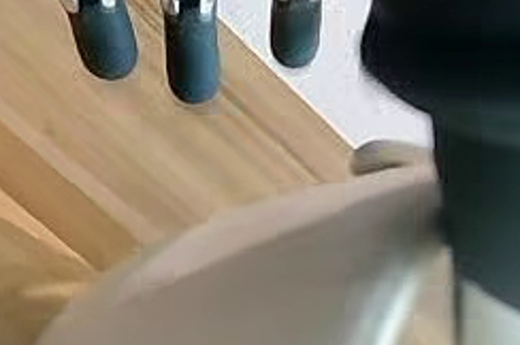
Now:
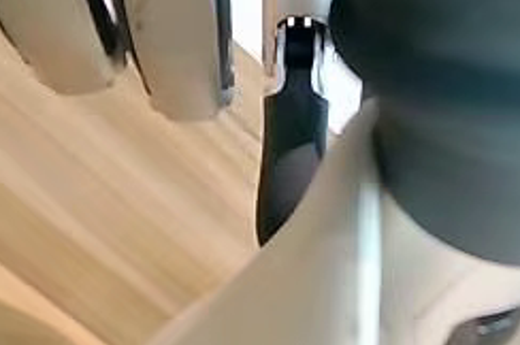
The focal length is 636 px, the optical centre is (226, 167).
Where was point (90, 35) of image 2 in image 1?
moved
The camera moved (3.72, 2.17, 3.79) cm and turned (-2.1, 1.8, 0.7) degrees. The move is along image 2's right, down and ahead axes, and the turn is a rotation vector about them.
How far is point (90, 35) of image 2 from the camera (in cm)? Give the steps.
Same point in image 1: it moved, so can't triangulate
Depth: about 9.7 cm
